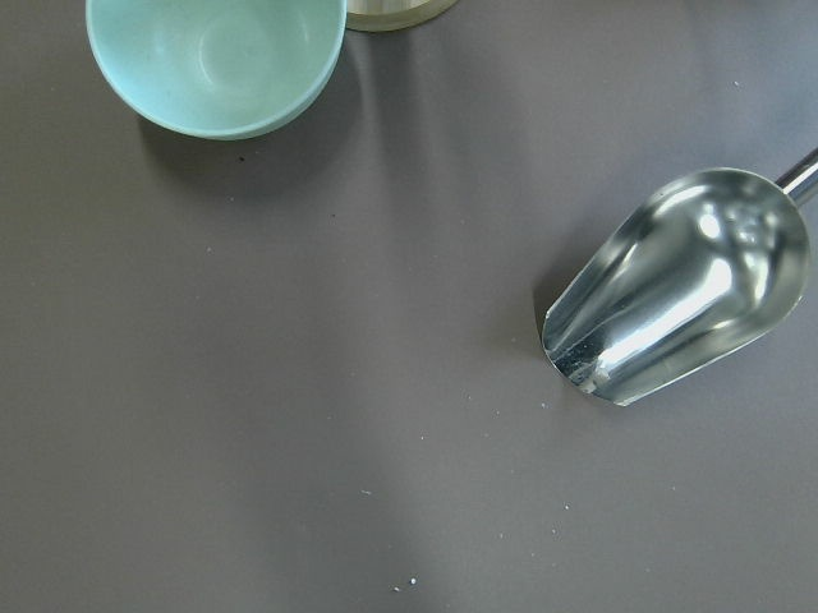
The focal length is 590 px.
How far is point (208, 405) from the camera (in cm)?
35.7
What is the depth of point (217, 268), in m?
0.357
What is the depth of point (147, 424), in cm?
35.8
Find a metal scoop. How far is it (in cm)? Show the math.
Position in the image: (706, 267)
Edge pixels: (653, 195), (732, 352)
Size in pixels = √((732 - 653)² + (352 - 195)²) = 176 px
Actual size ≈ 9.5 cm
Depth = focal length · actual size / size in pixels = 590 · 9.5 / 176 = 31.8 cm
